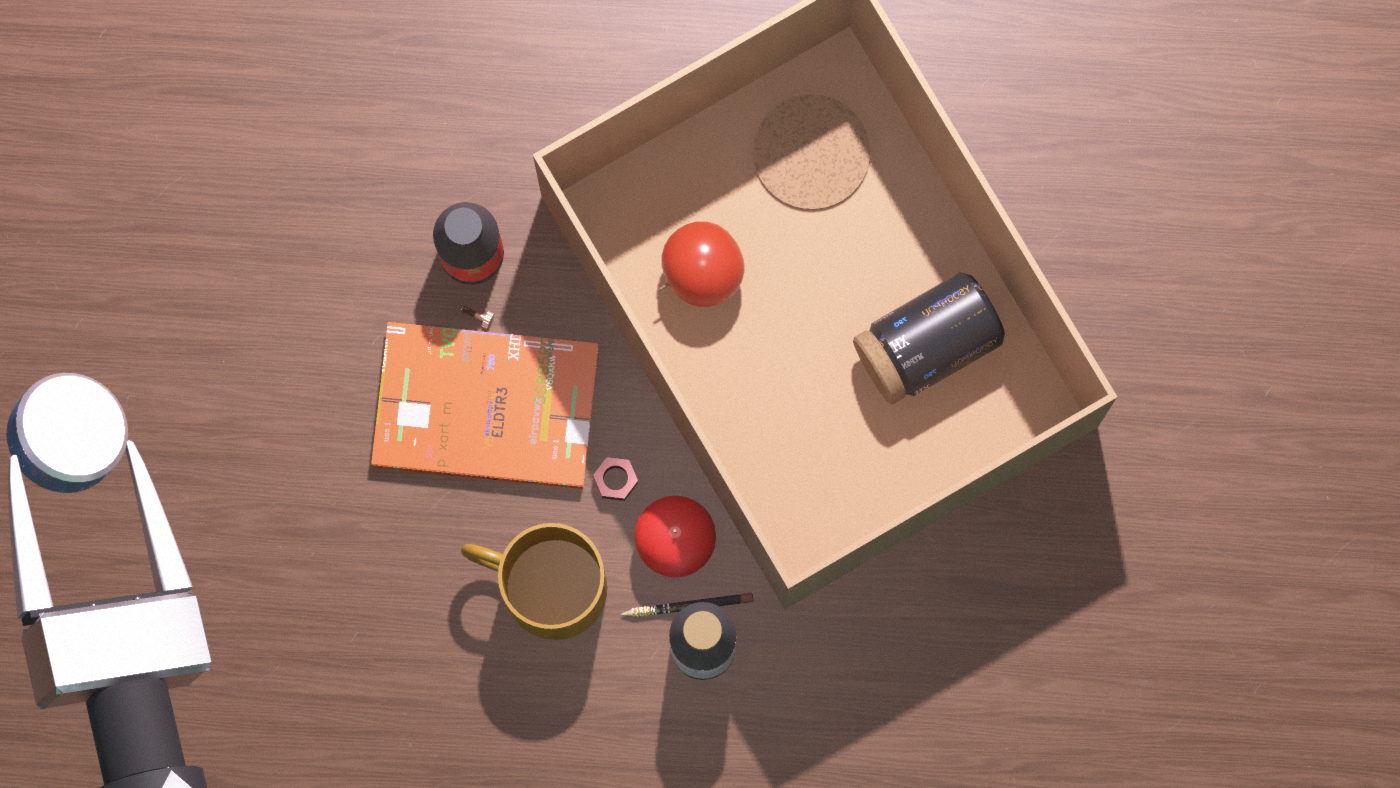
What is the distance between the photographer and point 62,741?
3.436m

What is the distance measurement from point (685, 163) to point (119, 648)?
72.1 cm

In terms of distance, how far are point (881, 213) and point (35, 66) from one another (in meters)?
0.718

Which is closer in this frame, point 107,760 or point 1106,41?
point 107,760

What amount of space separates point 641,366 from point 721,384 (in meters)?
0.068

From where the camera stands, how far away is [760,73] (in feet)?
11.478

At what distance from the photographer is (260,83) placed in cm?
351.7

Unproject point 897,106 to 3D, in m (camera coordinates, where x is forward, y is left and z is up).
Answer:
(3.509, -0.165, 0.240)

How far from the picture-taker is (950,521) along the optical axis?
3.461 metres

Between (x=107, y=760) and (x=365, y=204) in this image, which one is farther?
(x=365, y=204)

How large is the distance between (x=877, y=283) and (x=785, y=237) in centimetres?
8.5

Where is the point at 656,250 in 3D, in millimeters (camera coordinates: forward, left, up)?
(3492, 36, 119)

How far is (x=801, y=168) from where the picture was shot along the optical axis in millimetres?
3498

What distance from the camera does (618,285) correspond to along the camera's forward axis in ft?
11.442

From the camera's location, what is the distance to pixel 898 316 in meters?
3.424

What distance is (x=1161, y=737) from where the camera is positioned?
3.434 m
